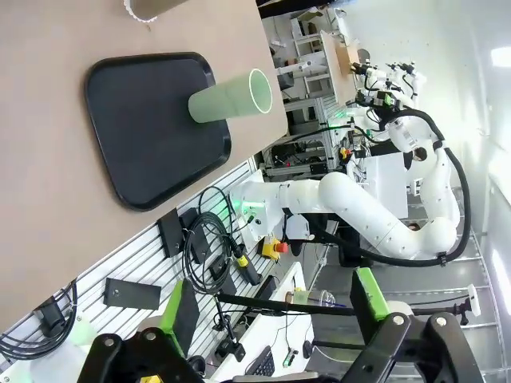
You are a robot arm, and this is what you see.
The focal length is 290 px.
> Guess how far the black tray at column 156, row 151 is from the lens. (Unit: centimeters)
Depth: 50.4 cm.
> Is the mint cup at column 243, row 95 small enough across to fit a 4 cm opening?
No.
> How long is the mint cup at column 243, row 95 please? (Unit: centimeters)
Best guess, 17.4 cm.
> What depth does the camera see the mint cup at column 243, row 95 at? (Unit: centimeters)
Its depth is about 50.4 cm.
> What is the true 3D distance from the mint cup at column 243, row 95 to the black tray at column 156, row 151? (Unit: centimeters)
Best guess: 18.7 cm.
